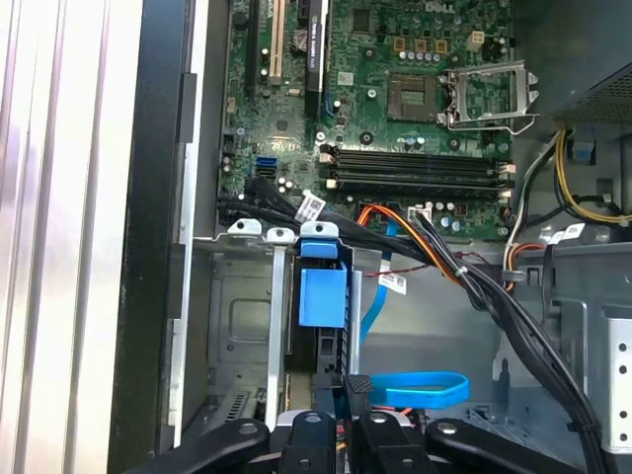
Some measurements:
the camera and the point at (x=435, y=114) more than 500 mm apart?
nope
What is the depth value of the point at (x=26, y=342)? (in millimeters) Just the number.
325
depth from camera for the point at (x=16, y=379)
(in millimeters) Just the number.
323
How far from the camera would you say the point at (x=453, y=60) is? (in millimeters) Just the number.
336
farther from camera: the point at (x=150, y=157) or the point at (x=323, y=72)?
point at (x=323, y=72)
